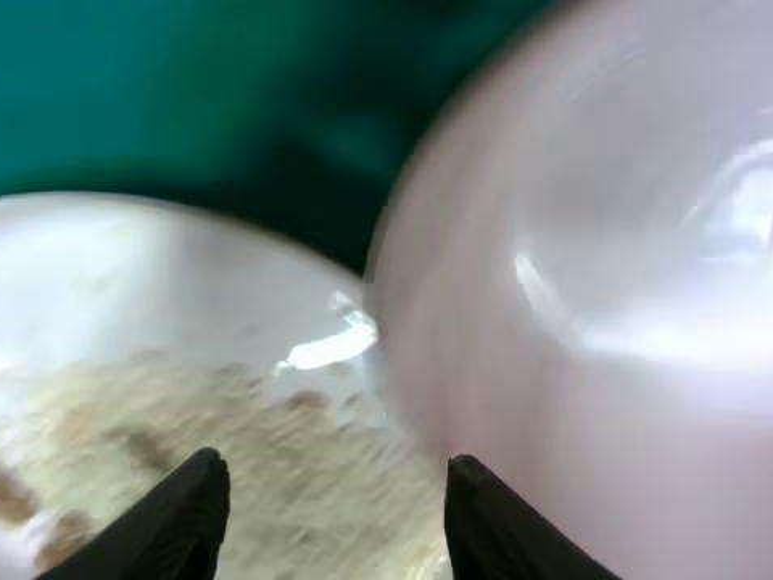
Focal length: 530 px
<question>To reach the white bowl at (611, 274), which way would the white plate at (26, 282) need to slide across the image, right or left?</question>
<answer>right</answer>
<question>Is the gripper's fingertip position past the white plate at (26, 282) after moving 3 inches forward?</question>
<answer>yep</answer>
